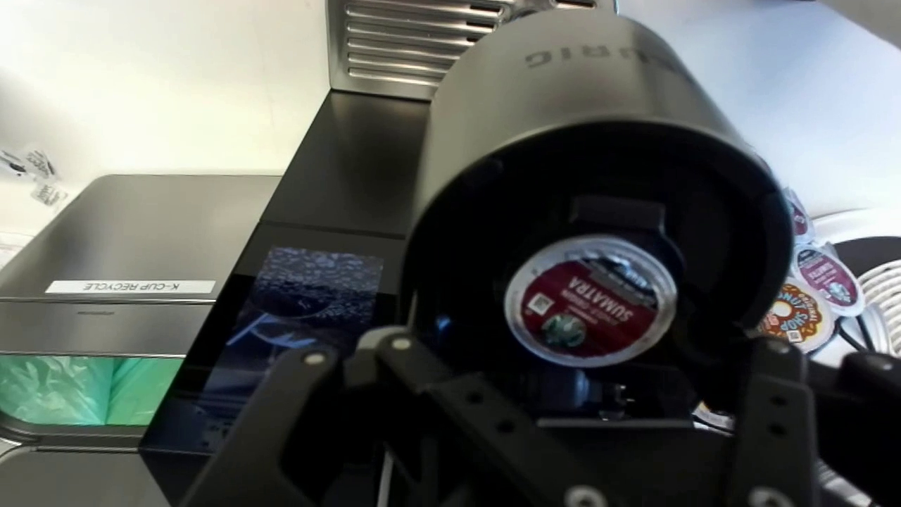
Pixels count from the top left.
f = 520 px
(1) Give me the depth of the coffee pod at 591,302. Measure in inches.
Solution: 6.0 inches
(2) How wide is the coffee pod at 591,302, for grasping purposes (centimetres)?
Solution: 5.0 centimetres
